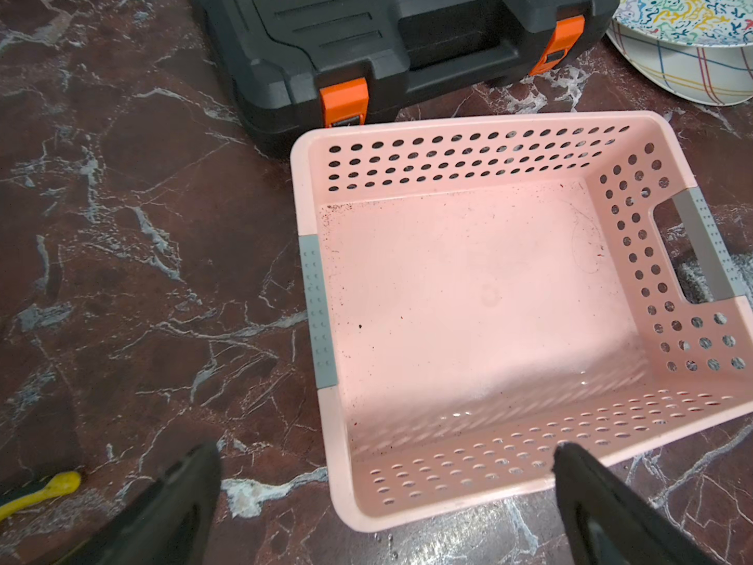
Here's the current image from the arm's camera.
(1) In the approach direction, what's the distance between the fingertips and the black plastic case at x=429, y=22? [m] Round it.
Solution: 0.28 meters
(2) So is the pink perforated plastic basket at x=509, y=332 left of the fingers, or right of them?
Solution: right
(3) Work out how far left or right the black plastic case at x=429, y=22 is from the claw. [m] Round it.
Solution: right by 0.04 meters
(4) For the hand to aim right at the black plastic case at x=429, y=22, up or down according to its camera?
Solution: up
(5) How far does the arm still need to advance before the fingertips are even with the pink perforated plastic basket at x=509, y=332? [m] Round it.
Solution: 0.17 meters
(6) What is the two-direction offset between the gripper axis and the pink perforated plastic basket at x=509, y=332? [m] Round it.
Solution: right by 0.10 meters, then down by 0.09 meters
